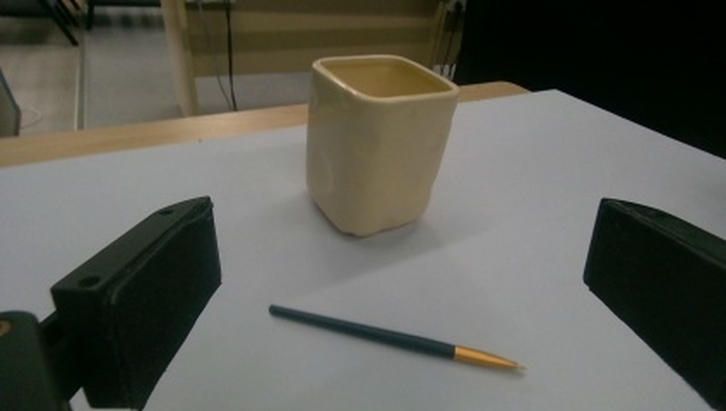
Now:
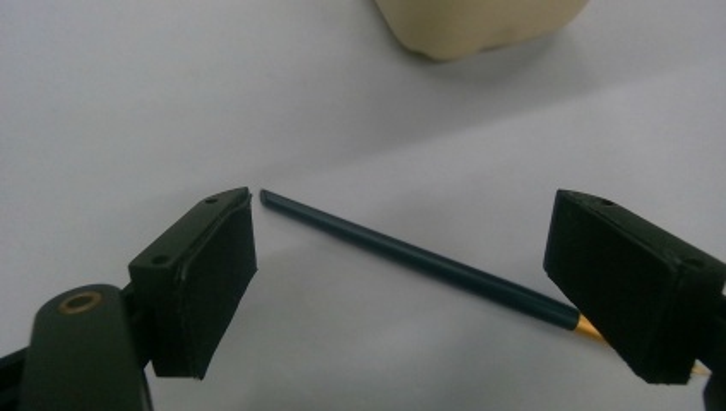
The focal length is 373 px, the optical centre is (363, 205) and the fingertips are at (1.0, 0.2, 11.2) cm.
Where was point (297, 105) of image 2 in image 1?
[283, 261]
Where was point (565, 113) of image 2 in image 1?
[432, 258]
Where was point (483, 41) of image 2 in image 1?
[381, 224]
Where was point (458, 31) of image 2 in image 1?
[367, 219]
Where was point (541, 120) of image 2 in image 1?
[420, 262]
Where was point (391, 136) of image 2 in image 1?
[339, 274]
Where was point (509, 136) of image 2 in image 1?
[404, 270]
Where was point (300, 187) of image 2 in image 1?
[293, 302]
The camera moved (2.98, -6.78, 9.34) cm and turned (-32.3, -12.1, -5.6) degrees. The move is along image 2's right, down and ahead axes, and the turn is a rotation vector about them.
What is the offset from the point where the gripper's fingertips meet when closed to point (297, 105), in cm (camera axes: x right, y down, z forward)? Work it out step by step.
Same point in image 1: (283, 261)
Lens distortion: small
Without the rotation = (283, 261) rotated by (32.3, 12.1, 5.6) degrees = (367, 37)
Disparity in x = 367 - 297 = 70 px
Pixels from centre = 367 - 363 = 4 px
Depth = (focal length * move right - pixels from centre * move ahead) / disparity = (373 * 2.98 - 4 * 9.34) / 70 = (1111.54 - 37.36) / 70 = 1074.18 / 70 = 15.3 cm
Right of the camera = (x - centre x) * depth / focal length = (297 - 363) * 15.3 / 373 = -2.7 cm
Down from the camera = (y - centre y) * depth / focal length = (105 - 205) * 15.3 / 373 = -4.1 cm
Offset = (right, down, depth) - fingertips = (-2.7, -4.1, 15.3) - (1.0, 0.2, 11.2) = (-3.7, -4.3, 4.1) cm
If I closed now, would that point be between the fingertips? no
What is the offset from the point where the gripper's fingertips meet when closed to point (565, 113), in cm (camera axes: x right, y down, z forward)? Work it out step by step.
Same point in image 1: (432, 258)
Lens distortion: small
Without the rotation = (432, 258) rotated by (32.3, 12.1, 5.6) degrees = (535, 45)
Disparity in y = 45 - 113 = -68 px
Pixels from centre = 45 - 205 = -160 px
Depth = (focal length * move down - pixels from centre * move ahead) / disparity = (373 * (-6.78) - (-160) * 9.34) / (-68) = (-2528.94 - (-1494.4)) / (-68) = -1034.54 / (-68) = 15.2 cm
Right of the camera = (x - centre x) * depth / focal length = (565 - 363) * 15.2 / 373 = 8.2 cm
Down from the camera = (y - centre y) * depth / focal length = (113 - 205) * 15.2 / 373 = -3.7 cm
Offset = (right, down, depth) - fingertips = (8.2, -3.7, 15.2) - (1.0, 0.2, 11.2) = (7.2, -3.9, 4.0) cm
If I closed now, would that point be between the fingertips? no
